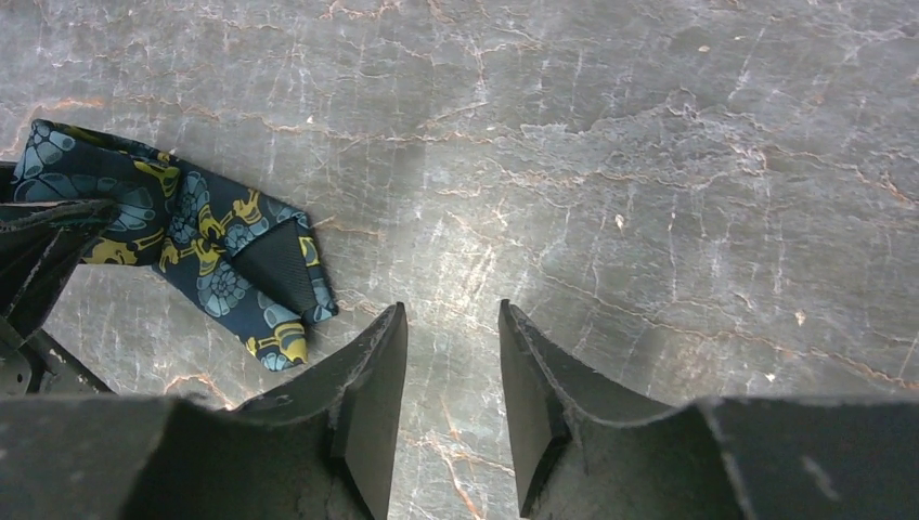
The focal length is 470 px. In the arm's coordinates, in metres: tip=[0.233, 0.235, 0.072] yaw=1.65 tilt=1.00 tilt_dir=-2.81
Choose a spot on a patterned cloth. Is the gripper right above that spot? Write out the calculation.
Patterned cloth: pixel (224, 241)
Going straight down, the gripper lands at: (505, 307)
Offset right in the image ≈ -0.161 m
Offset up in the image ≈ 0.036 m
Image right, in the arm's axes = (cos(yaw), sin(yaw)) = (cos(1.65), sin(1.65)) = (-0.079, 0.997)
Image up, in the arm's axes = (-sin(yaw), cos(yaw)) = (-0.997, -0.079)
Move = offset right · image right + offset up · image up = -0.161 · (-0.079, 0.997) + 0.036 · (-0.997, -0.079) = (-0.023, -0.163) m
Target = tip + move = (0.233, 0.235) + (-0.023, -0.163) = (0.210, 0.072) m
Distance to move = √((-0.023)² + (-0.163)²) = 0.165 m
Lined up (within 0.02 m)? 0.165 ≥ 0.02, so no
